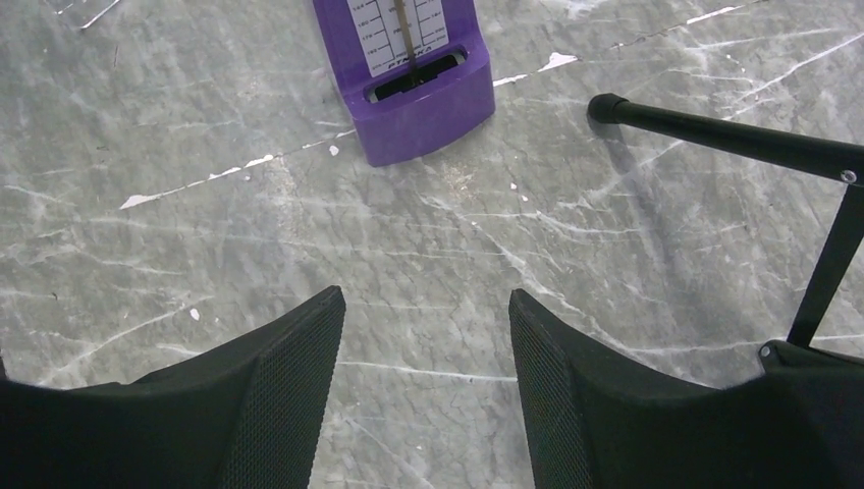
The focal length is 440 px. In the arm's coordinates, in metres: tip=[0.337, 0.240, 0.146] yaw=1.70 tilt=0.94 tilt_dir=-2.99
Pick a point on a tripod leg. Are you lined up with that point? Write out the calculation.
Tripod leg: pixel (838, 236)
Where the gripper would land, going straight down: (439, 286)
Error right in the picture ≈ 0.172 m
Error up in the picture ≈ 0.024 m
Picture right, in the arm's axes = (cos(yaw), sin(yaw)) = (cos(1.70), sin(1.70)) = (-0.129, 0.992)
Picture up, in the arm's axes = (-sin(yaw), cos(yaw)) = (-0.992, -0.129)
Move = error right × picture right + error up × picture up = 0.172 × (-0.129, 0.992) + 0.024 × (-0.992, -0.129) = (-0.046, 0.168) m
Target = tip + move = (0.337, 0.240) + (-0.046, 0.168) = (0.291, 0.408) m
Distance to move = √((-0.046)² + 0.168²) = 0.174 m
Lined up (within 0.02 m)? 0.174 ≥ 0.02, so no
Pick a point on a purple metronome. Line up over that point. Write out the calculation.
Purple metronome: pixel (415, 91)
Where the gripper would land, going straight down: (439, 286)
Error right in the picture ≈ -0.011 m
Error up in the picture ≈ 0.104 m
Picture right, in the arm's axes = (cos(yaw), sin(yaw)) = (cos(1.70), sin(1.70)) = (-0.129, 0.992)
Picture up, in the arm's axes = (-sin(yaw), cos(yaw)) = (-0.992, -0.129)
Move = error right × picture right + error up × picture up = -0.011 × (-0.129, 0.992) + 0.104 × (-0.992, -0.129) = (-0.102, -0.024) m
Target = tip + move = (0.337, 0.240) + (-0.102, -0.024) = (0.235, 0.216) m
Distance to move = √((-0.102)² + (-0.024)²) = 0.105 m
Lined up before the move (within 0.02 m)? 0.105 ≥ 0.02, so no
